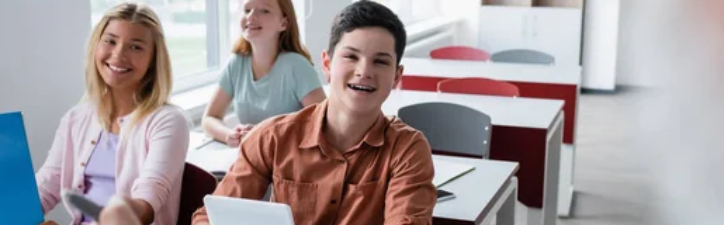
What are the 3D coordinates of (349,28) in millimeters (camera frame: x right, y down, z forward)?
(-23, -153, 1714)

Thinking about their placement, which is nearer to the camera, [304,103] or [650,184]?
[650,184]

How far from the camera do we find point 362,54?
5.53 feet

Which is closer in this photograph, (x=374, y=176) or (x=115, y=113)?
(x=374, y=176)

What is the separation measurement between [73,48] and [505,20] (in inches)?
209

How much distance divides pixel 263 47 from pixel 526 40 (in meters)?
4.97

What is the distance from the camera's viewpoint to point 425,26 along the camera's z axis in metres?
7.38

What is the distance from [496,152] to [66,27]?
1.50 meters

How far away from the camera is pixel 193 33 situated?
4.33m

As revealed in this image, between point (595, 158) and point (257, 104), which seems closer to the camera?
point (257, 104)

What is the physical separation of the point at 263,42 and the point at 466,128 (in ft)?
2.39

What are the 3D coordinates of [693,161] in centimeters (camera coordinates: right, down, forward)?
(8, 1, 21)

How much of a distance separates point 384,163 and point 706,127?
4.99 ft

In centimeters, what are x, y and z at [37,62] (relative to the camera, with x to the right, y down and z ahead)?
(-94, -14, 269)

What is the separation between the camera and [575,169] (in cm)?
525

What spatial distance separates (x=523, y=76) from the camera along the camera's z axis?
443cm

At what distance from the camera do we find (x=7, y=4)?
101 inches

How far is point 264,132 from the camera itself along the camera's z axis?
177 centimetres

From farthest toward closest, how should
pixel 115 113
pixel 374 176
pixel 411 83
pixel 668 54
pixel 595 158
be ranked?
pixel 595 158 → pixel 411 83 → pixel 115 113 → pixel 374 176 → pixel 668 54

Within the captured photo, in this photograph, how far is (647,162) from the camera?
24 centimetres

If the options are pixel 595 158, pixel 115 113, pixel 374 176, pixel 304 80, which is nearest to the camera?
pixel 374 176

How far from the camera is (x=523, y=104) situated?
3.64 meters

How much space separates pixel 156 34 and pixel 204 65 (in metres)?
2.51
